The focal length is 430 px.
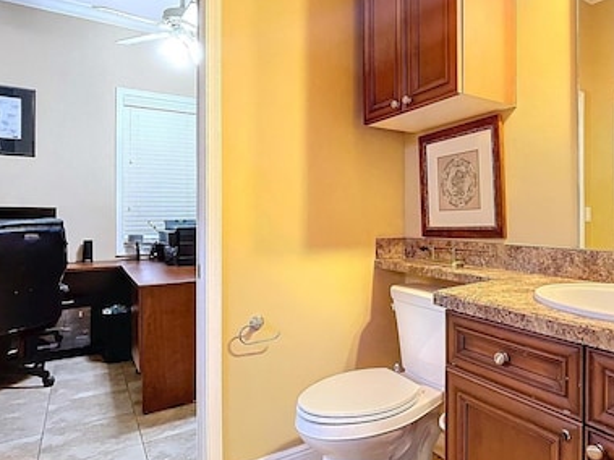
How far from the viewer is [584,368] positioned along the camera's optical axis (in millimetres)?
820

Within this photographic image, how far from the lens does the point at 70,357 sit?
372 cm

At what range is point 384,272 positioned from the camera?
2139 millimetres

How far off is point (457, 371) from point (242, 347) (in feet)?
3.14

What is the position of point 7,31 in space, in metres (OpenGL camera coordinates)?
(-2.16, 1.49, -3.57)

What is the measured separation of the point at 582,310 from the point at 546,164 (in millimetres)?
798

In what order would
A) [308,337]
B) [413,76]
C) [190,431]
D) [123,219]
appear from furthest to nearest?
[123,219]
[190,431]
[308,337]
[413,76]

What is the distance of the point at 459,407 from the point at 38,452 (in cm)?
209

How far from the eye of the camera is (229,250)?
1.79m

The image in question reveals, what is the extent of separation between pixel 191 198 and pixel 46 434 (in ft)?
7.52

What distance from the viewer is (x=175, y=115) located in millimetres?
4177

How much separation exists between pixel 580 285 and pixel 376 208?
108cm

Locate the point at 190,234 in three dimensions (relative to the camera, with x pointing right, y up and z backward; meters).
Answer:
(-0.81, -0.01, -3.38)

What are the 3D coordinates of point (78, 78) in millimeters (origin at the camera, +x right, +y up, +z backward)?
(-1786, 1247, -3802)

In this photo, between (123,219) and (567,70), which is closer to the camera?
(567,70)

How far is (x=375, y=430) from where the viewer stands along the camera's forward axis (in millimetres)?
1427

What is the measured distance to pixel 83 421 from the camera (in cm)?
262

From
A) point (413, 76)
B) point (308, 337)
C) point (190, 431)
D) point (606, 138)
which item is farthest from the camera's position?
point (190, 431)

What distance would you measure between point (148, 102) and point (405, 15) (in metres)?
3.02

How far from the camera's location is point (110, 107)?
3.92 m

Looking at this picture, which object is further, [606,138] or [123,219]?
[123,219]

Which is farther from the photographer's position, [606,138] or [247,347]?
[247,347]

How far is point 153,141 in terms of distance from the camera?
4129 millimetres
